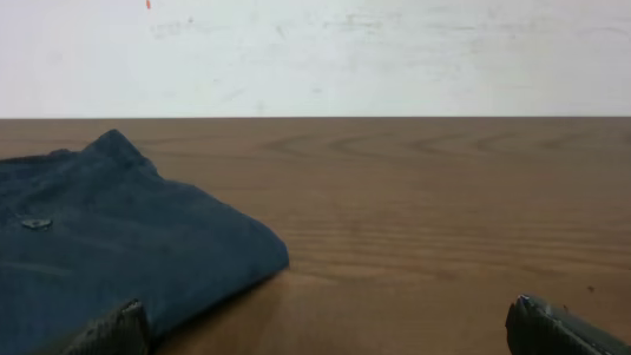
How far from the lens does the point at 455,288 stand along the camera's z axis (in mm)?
314

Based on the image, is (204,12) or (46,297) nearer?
(46,297)

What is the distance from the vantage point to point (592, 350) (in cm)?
6.6

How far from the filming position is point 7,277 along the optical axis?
0.194 metres

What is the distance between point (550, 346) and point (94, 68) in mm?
648

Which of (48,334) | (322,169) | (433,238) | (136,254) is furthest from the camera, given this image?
(322,169)

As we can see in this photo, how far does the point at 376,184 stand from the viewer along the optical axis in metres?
0.449

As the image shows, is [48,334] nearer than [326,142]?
Yes

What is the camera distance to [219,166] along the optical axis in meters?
0.482

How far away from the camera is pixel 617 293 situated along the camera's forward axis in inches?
12.12

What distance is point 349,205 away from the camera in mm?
414

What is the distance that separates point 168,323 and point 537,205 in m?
0.386

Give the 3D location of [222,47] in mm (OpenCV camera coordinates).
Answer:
(-133, -186, 556)

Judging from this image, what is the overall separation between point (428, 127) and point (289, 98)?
22.0cm

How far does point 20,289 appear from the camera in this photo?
0.623 ft

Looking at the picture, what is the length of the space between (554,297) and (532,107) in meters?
0.404

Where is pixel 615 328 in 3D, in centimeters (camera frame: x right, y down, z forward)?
(22.8, 11.5, 27.9)

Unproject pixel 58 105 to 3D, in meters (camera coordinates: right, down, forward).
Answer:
(-0.394, -0.111, 0.598)

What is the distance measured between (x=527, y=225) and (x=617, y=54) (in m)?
0.392

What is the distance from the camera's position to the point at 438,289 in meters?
0.313

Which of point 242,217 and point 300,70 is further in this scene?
point 300,70

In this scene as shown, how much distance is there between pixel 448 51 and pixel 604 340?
55.9 cm

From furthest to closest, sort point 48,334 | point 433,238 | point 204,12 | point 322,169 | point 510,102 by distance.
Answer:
point 510,102, point 204,12, point 322,169, point 433,238, point 48,334
